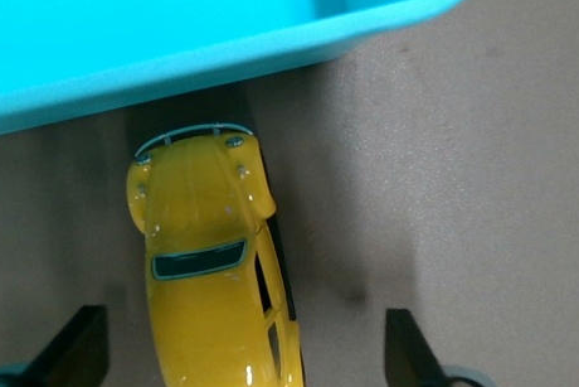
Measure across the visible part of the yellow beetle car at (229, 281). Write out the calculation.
Actual size ≈ 4.3 cm
Opposite edges: (147, 297), (284, 271)
Apparent size = √((284 − 147)² + (297 − 271)²) = 139 px
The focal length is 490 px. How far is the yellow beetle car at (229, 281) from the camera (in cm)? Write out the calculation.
Distance = focal length × actual size / apparent size = 490 × 4.3 / 139 = 15.2 cm
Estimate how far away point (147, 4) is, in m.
0.176
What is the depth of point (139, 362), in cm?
18.2
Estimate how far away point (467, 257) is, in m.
0.175
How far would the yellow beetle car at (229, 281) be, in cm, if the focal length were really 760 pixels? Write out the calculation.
Distance = focal length × actual size / apparent size = 760 × 4.3 / 139 = 23.5 cm
